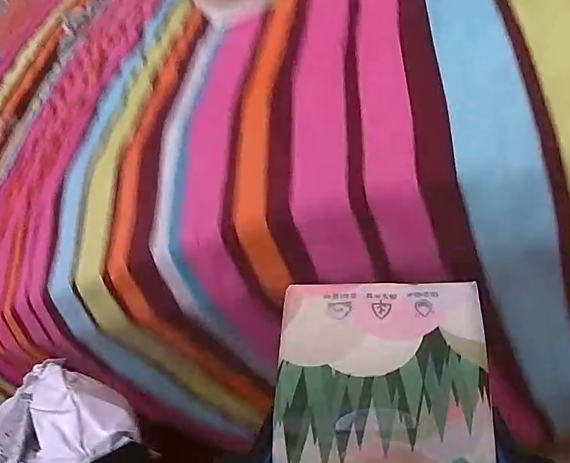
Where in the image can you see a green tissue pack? [386, 420]
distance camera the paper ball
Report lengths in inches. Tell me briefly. 6.9 inches or so.
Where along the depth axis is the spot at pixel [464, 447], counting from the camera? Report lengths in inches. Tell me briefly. 3.3 inches, roughly.
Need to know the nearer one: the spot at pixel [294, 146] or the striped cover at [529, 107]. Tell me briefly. The striped cover at [529, 107] sits closer.
